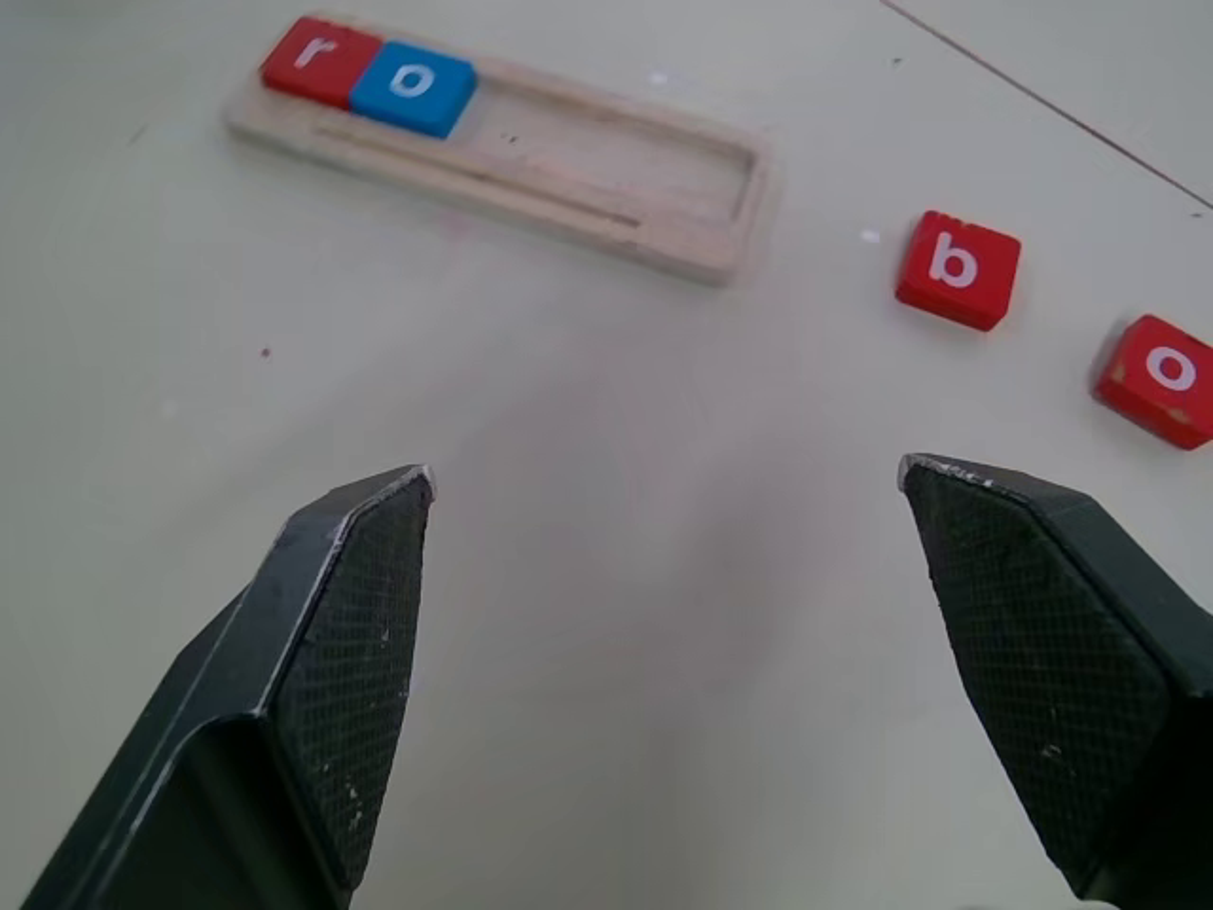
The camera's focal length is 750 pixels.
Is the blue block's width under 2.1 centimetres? No
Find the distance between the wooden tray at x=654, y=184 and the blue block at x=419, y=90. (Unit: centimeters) Around 8.2 centimetres
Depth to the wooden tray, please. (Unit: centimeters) Around 24.3 centimetres
